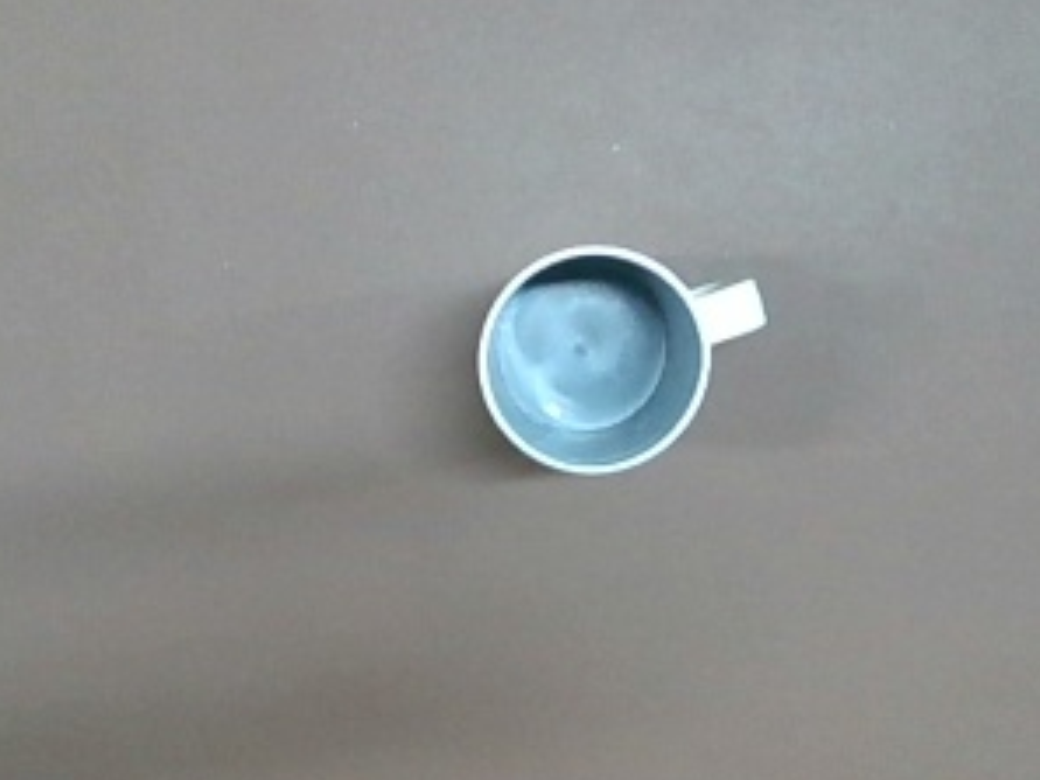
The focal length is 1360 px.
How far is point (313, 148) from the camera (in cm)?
56.5
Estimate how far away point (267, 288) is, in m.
0.577
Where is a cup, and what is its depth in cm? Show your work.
Pixel: (597, 348)
Endpoints: (486, 333), (706, 388)
Size in pixels = √((706 - 486)² + (388 - 333)²) = 227 px
Real size ≈ 9.7 cm
Distance = focal length × real size / size in pixels = 1360 × 9.7 / 227 = 58.1 cm
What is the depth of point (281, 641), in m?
0.610
